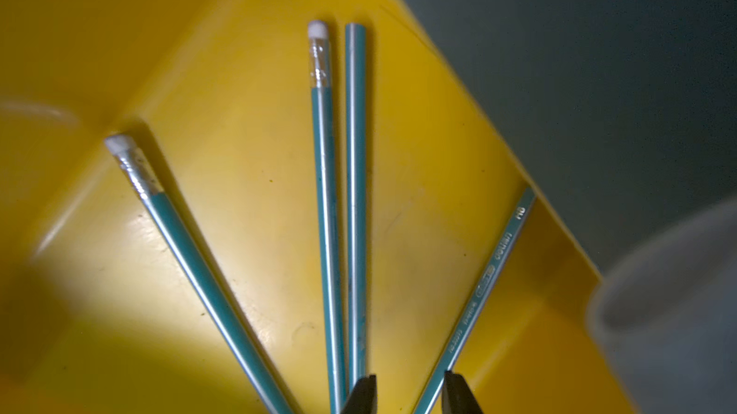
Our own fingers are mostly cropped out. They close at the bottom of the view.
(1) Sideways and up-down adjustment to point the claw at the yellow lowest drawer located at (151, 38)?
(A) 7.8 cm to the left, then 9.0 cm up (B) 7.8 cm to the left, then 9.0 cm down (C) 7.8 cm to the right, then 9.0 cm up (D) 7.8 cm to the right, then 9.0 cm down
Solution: (A)
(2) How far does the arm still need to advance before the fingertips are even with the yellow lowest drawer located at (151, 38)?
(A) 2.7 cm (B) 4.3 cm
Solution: (B)
